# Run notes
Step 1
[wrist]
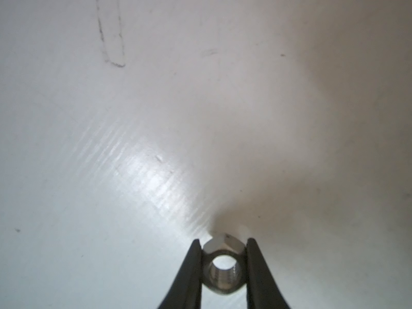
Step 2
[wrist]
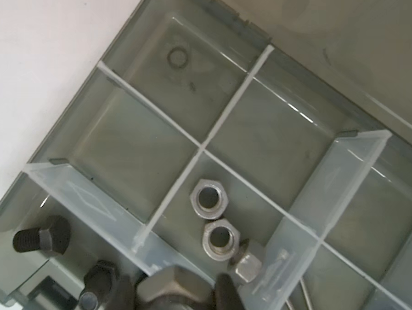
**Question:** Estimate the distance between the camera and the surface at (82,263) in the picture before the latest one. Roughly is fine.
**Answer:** Maybe 12 cm.

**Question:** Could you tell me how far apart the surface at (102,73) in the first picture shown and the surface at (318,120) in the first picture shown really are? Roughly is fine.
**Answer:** ~12 cm

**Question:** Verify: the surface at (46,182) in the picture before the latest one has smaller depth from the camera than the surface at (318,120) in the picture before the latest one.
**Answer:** No

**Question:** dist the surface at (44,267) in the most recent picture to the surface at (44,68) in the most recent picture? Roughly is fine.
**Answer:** Just about 13 cm.

